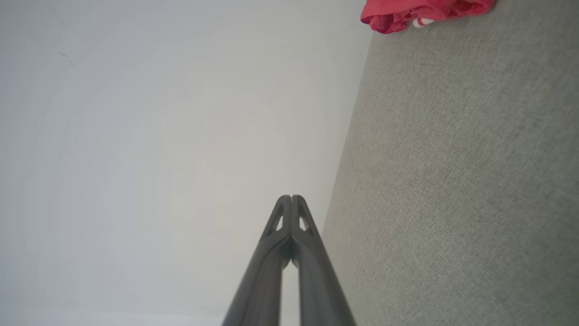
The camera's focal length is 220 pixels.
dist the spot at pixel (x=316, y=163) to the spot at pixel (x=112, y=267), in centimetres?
My estimate is 71.1 cm.
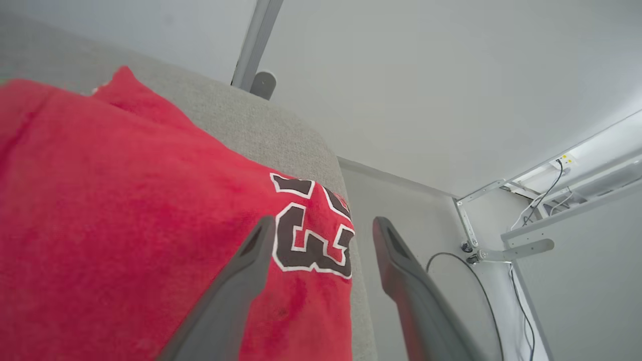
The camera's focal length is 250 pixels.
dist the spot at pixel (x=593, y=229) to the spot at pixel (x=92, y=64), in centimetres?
My estimate is 104.9 cm.
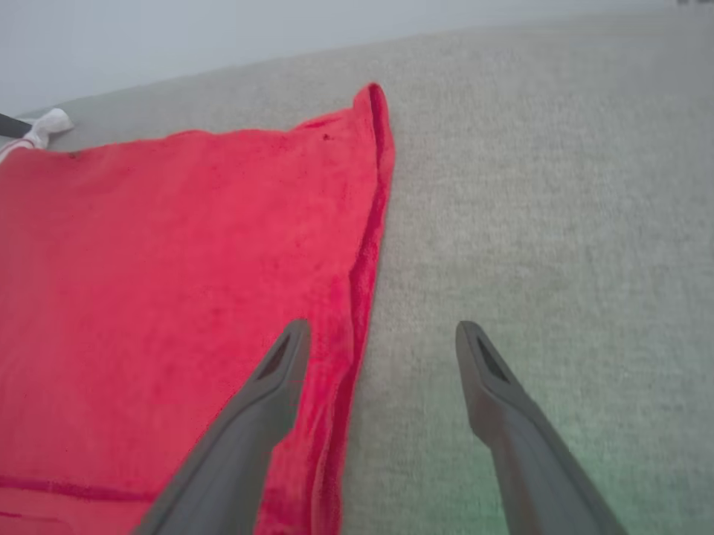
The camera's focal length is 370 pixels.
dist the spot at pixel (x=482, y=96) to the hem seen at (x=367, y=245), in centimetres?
My estimate is 11.0 cm.
